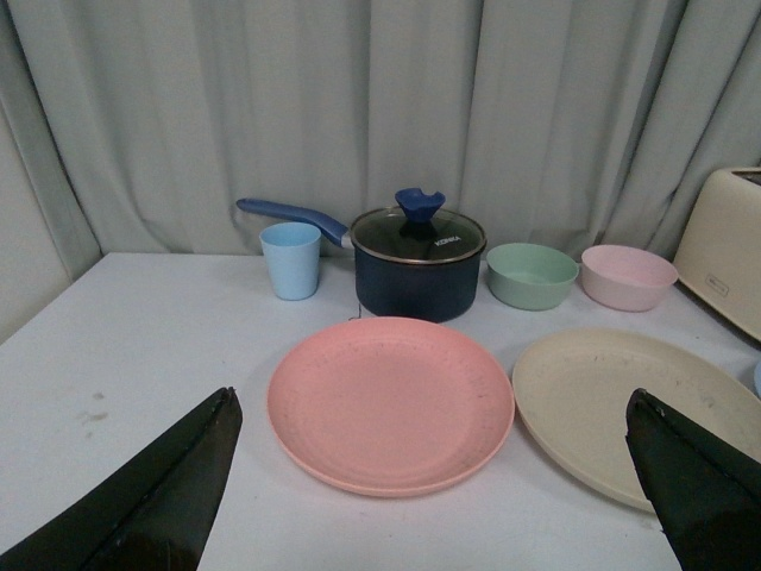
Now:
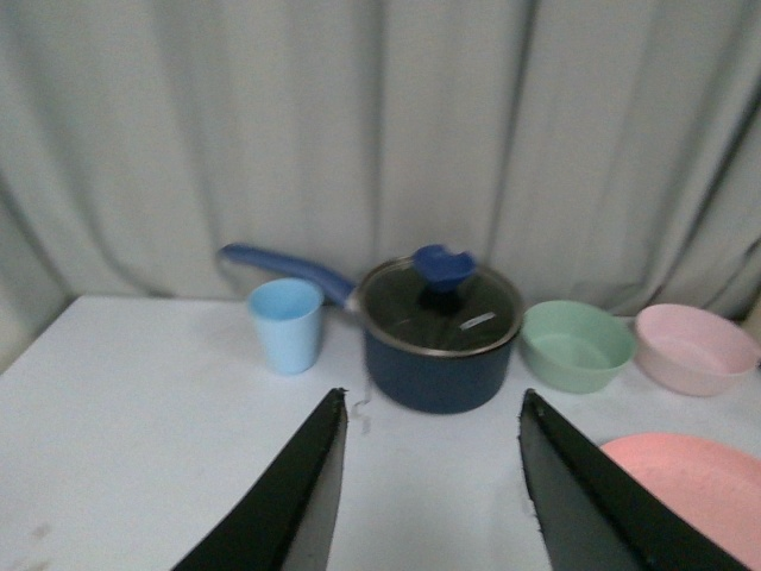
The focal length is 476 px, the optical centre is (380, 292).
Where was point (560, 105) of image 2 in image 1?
[506, 71]
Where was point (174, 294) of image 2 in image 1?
[192, 249]
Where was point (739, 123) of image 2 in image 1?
[647, 89]
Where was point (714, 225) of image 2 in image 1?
[637, 174]
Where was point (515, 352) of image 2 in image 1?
[482, 282]
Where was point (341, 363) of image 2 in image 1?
[337, 293]
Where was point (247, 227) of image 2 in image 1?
[259, 182]
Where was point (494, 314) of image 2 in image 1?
[461, 238]
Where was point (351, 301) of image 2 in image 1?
[344, 238]
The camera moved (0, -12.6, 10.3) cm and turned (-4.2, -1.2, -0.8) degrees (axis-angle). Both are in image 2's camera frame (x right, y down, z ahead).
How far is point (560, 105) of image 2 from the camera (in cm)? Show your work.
Match in image 1: (506, 71)
Lens distortion: small
With the camera's turn undone = (506, 71) rotated by (4.2, 1.2, 0.8) degrees = (525, 27)
Shift in y = 27 − 105 = -78 px
Pixels from centre = 27 − 292 = -265 px
Depth = (focal length × move down − pixels from centre × move ahead) ÷ shift = (476 × (-12.6) − (-265) × 10.3) ÷ (-78) = (-5997.6 − (-2729.5)) ÷ (-78) = -3268.1 ÷ (-78) = 41.9 cm
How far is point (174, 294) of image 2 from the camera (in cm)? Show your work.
Match in image 1: (192, 249)
Lens distortion: small
With the camera's turn undone = (192, 249) rotated by (4.2, 1.2, 0.8) degrees = (203, 211)
Shift in y = 211 − 294 = -83 px
Pixels from centre = 211 − 292 = -81 px
Depth = (focal length × move down − pixels from centre × move ahead) ÷ shift = (476 × (-12.6) − (-81) × 10.3) ÷ (-83) = (-5997.6 − (-834.3)) ÷ (-83) = -5163.3 ÷ (-83) = 62.2 cm
